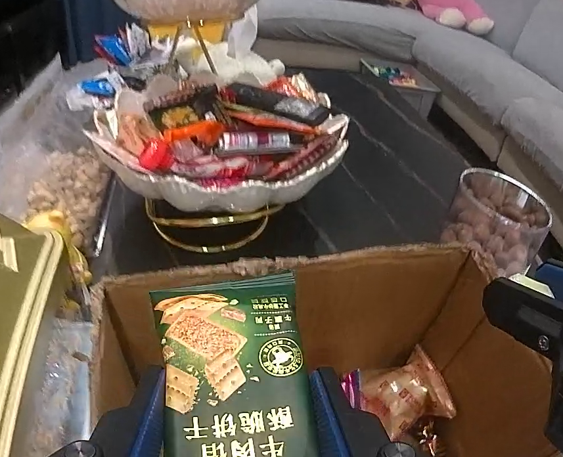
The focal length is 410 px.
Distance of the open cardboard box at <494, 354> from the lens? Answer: approx. 228 millimeters
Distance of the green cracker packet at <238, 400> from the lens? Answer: approx. 105 millimeters
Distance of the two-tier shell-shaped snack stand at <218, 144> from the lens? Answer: approx. 388 millimeters
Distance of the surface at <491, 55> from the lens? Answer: approx. 1470 millimeters
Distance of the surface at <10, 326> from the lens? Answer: approx. 206 millimeters
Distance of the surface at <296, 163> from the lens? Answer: approx. 399 millimeters
